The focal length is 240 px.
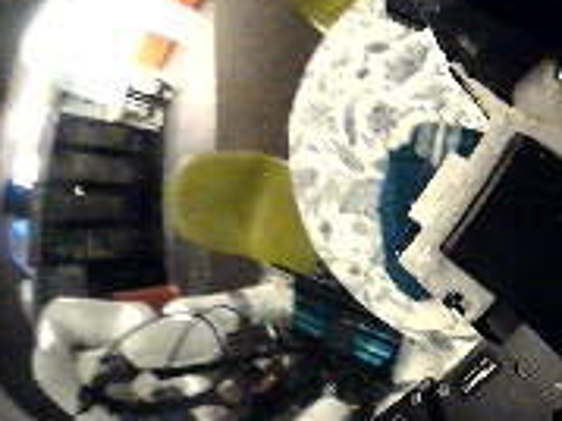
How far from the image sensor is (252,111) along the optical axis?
2.21 metres

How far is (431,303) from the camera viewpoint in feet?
1.12

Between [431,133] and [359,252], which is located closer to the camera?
[431,133]

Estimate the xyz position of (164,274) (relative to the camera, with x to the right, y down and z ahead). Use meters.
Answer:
(-1.814, 0.930, 3.581)

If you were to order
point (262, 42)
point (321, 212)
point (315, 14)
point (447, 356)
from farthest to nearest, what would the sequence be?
point (262, 42) → point (315, 14) → point (321, 212) → point (447, 356)

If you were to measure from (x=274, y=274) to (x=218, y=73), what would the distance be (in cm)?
297.7

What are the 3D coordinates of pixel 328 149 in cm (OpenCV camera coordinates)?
(10.0, -13.8, 52.5)

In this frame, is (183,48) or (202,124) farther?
(183,48)

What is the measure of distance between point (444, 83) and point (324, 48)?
344mm

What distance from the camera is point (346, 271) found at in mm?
470

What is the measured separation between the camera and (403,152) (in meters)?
0.36

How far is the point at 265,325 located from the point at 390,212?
0.48 meters

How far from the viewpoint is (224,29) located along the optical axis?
9.966ft

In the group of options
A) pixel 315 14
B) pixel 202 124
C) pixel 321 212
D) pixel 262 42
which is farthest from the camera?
pixel 202 124

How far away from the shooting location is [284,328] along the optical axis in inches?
26.17

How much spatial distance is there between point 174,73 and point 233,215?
14.823 feet

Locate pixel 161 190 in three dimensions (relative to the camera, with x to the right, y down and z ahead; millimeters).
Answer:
(-1875, -320, 3727)

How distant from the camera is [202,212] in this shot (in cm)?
106.3

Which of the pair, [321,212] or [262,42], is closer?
[321,212]

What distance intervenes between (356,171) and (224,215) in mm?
766

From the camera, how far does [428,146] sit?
339 millimetres

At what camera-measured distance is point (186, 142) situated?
315.7 cm

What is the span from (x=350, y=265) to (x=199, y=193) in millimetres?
770
